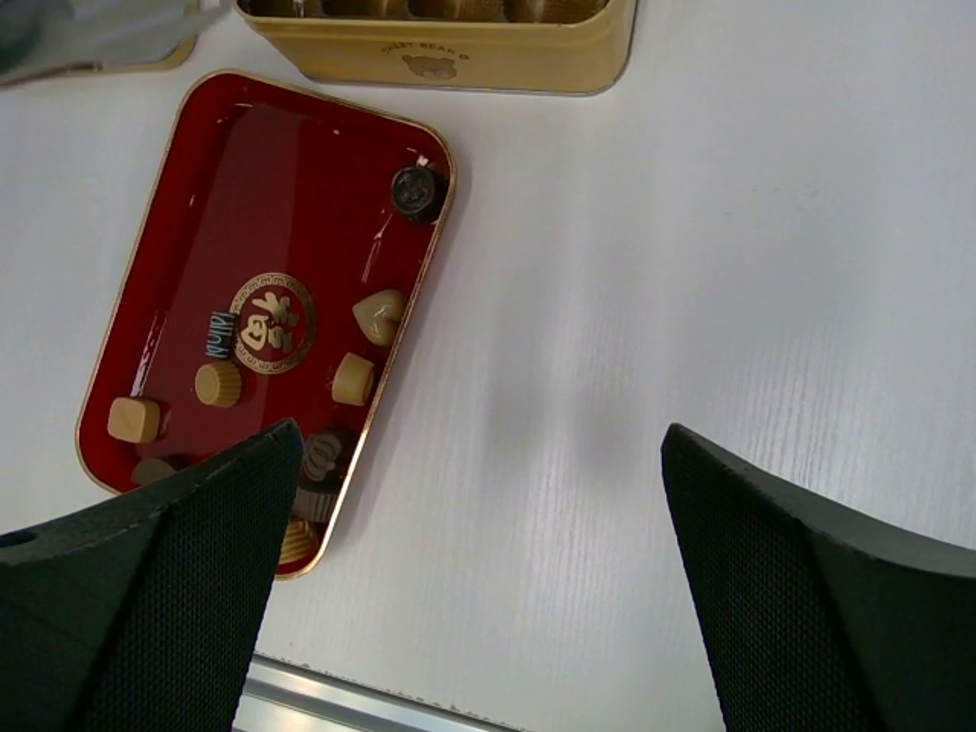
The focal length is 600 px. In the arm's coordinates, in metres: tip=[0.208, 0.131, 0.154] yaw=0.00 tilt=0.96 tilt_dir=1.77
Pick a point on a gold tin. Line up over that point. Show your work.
Gold tin: at (523, 57)
Going straight down, the gripper lands at: (565, 418)
Offset right in the picture ≈ -0.012 m
Offset up in the picture ≈ 0.158 m
Picture right, in the arm's axes = (cos(yaw), sin(yaw)) = (cos(0.00), sin(0.00)) = (1.000, 0.000)
Picture up, in the arm's axes = (-sin(yaw), cos(yaw)) = (0.000, 1.000)
Move = offset right × picture right + offset up × picture up = -0.012 × (1.000, 0.000) + 0.158 × (0.000, 1.000) = (-0.012, 0.158) m
Target = tip + move = (0.208, 0.131) + (-0.012, 0.158) = (0.196, 0.289) m
Distance to move = √((-0.012)² + 0.158²) = 0.158 m
Lined up before the move (within 0.02 m)? 0.158 ≥ 0.02, so no
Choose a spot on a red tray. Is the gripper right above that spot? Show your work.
Red tray: at (272, 202)
Going straight down, the gripper lands at: (565, 418)
Offset right in the picture ≈ -0.159 m
Offset up in the picture ≈ 0.116 m
Picture right, in the arm's axes = (cos(yaw), sin(yaw)) = (cos(0.00), sin(0.00)) = (1.000, 0.000)
Picture up, in the arm's axes = (-sin(yaw), cos(yaw)) = (0.000, 1.000)
Move = offset right × picture right + offset up × picture up = -0.159 × (1.000, 0.000) + 0.116 × (0.000, 1.000) = (-0.159, 0.116) m
Target = tip + move = (0.208, 0.131) + (-0.159, 0.116) = (0.049, 0.247) m
Distance to move = √((-0.159)² + 0.116²) = 0.197 m
Lined up (within 0.02 m)? 0.197 ≥ 0.02, so no
